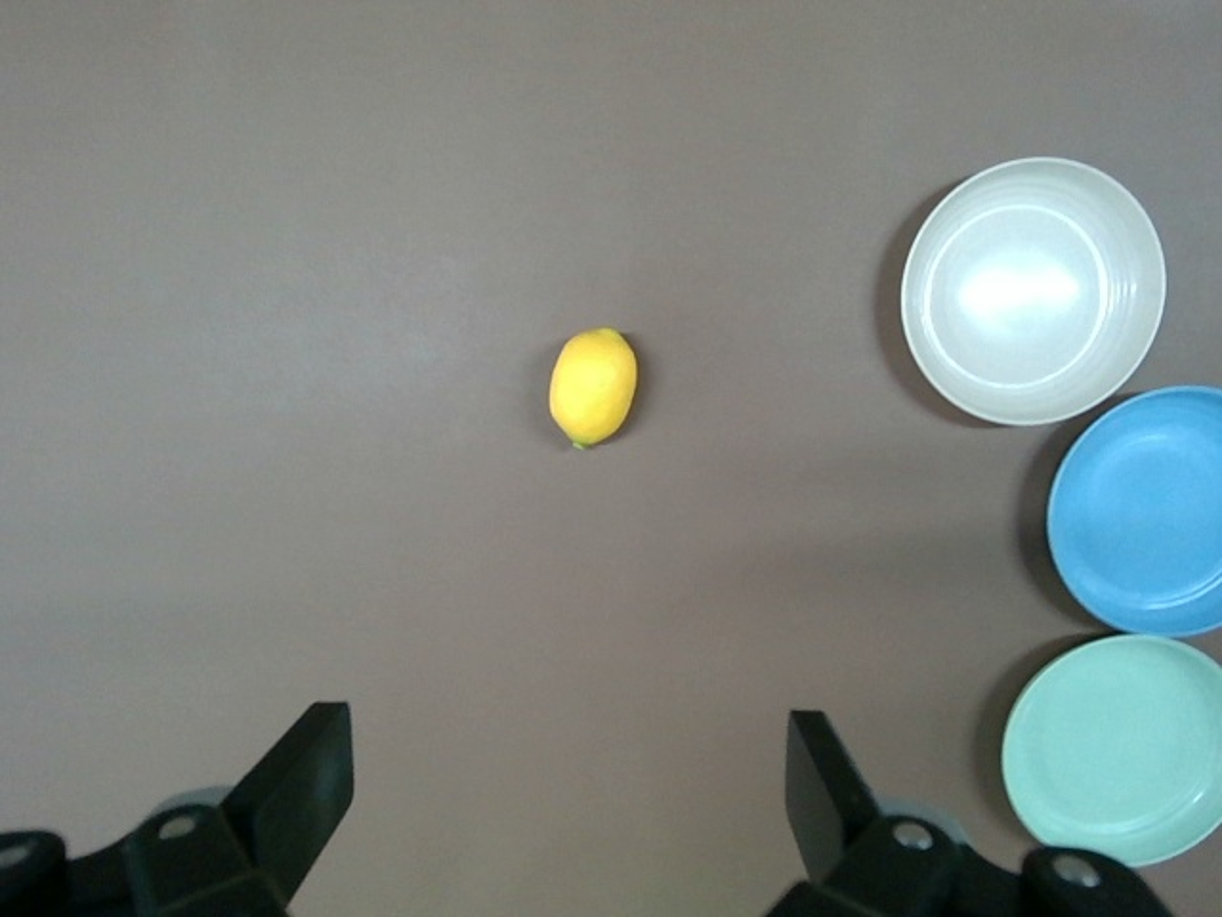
Please state where the lemon is relative to the camera as three numbers (x, y, z) in centimetres, using axes x right, y down, z forward.
Answer: (-1.5, -7.3, 53.0)
